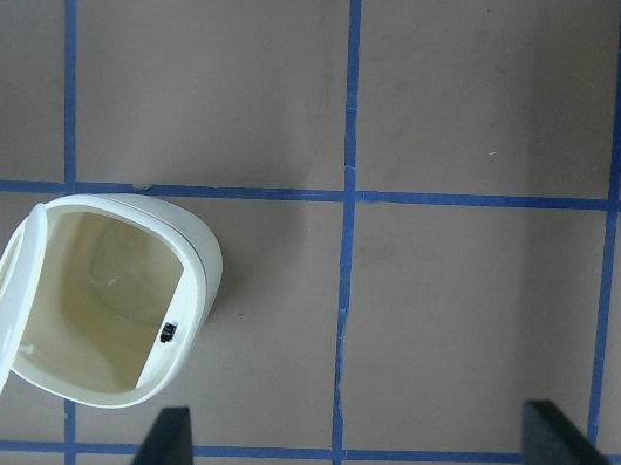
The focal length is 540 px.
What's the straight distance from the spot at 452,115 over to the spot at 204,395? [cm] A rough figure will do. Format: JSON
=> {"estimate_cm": 33}
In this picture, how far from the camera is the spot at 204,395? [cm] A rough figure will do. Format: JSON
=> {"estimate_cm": 49}
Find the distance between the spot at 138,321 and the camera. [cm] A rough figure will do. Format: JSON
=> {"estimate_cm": 48}
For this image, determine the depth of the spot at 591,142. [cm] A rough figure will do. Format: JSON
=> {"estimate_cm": 47}
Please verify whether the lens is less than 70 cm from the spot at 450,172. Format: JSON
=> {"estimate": true}
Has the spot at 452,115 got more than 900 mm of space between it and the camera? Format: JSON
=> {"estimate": false}
